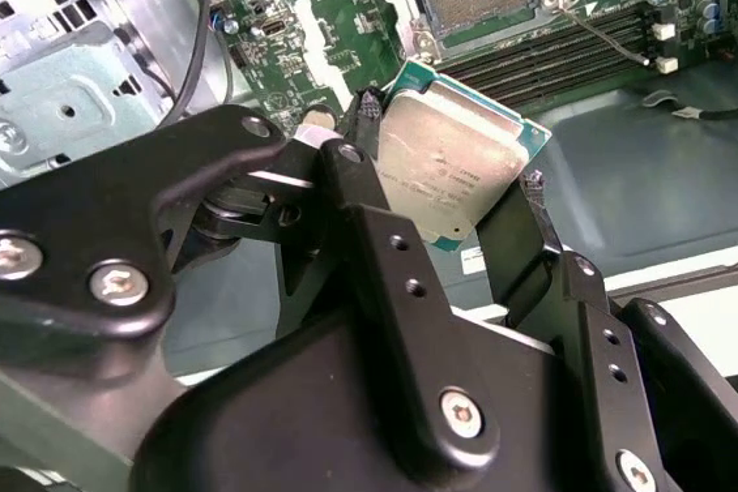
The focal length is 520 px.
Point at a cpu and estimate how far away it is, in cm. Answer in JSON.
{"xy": [452, 169], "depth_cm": 15.2}
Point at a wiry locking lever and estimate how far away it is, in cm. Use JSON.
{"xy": [602, 31], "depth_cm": 28.6}
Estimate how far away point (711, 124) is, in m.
0.259
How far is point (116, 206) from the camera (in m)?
0.072
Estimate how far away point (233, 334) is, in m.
0.253
